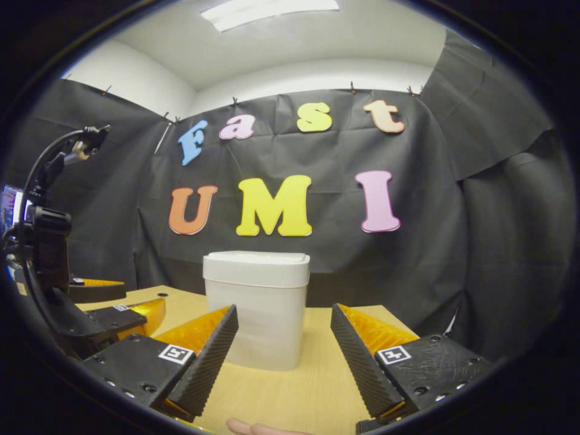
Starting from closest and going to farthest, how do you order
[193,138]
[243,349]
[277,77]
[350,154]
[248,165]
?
[243,349] < [350,154] < [248,165] < [193,138] < [277,77]

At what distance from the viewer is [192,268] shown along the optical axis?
0.885 meters

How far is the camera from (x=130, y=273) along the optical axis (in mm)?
856

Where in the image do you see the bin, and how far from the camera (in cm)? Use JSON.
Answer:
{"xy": [257, 308], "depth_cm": 29.9}

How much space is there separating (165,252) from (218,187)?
52.8 centimetres

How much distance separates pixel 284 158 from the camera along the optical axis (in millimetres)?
937

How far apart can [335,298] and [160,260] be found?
39.23 inches

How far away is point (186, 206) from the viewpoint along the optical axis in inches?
38.32

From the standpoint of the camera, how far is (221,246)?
0.890 m

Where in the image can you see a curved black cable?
(37, 165)

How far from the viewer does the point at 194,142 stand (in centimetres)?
108.3

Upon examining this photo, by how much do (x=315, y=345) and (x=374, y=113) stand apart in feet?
3.960

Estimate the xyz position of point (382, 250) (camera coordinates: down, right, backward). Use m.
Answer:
(0.155, 0.390, -0.738)

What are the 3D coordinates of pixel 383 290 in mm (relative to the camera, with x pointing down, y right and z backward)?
(363, 414, -722)

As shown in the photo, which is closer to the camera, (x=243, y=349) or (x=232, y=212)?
(x=243, y=349)

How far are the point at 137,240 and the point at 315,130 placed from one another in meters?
1.307

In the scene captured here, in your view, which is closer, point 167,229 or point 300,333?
point 300,333

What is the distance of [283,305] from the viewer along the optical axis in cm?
29.6

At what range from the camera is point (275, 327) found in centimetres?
29.4
